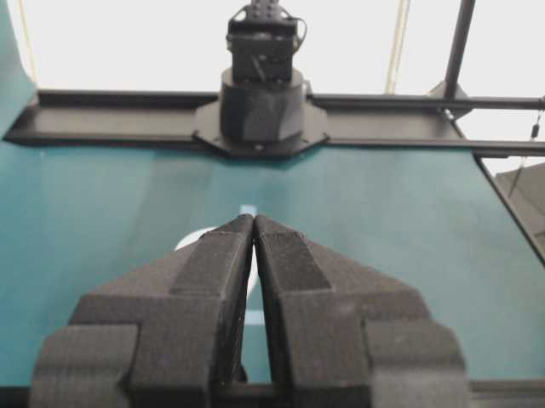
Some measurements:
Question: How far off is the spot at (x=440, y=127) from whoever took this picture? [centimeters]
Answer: 86.1cm

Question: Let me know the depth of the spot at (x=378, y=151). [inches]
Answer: 31.0in

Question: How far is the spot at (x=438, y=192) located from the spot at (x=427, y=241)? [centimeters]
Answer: 11.3cm

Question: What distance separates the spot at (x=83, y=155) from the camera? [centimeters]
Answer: 77.3cm

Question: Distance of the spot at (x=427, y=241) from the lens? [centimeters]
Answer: 60.1cm

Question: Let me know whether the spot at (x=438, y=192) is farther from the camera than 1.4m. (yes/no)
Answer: no

